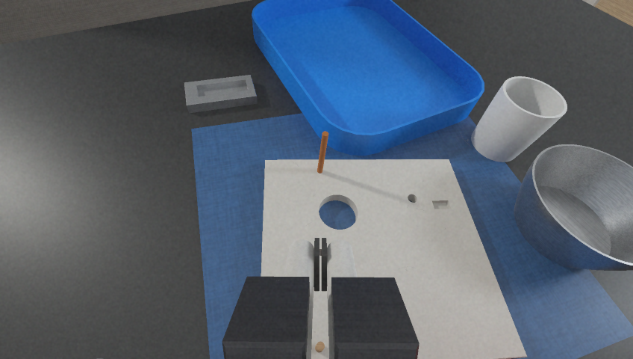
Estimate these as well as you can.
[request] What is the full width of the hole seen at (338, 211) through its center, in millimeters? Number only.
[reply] 30
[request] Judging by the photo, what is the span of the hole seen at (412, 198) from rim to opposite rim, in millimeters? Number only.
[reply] 8
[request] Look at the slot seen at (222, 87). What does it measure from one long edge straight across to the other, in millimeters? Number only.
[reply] 17
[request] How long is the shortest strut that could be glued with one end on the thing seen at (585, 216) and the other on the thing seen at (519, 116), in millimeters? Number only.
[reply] 17
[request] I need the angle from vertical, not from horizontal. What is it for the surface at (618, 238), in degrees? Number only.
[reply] 22
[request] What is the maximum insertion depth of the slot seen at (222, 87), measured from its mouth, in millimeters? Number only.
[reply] 5
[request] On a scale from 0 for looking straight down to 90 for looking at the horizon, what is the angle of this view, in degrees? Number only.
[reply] 35
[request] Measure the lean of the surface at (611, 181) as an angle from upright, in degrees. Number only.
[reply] 16
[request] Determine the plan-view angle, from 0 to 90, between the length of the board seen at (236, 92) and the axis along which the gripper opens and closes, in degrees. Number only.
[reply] 18
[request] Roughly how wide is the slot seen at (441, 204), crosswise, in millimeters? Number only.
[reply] 8
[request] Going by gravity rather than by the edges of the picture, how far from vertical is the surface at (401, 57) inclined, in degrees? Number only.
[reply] 90
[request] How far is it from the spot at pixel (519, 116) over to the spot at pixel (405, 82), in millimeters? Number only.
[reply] 130
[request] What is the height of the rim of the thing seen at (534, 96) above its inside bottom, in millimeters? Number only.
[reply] 56
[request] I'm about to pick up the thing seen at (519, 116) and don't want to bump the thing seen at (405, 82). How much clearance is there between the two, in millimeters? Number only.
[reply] 15
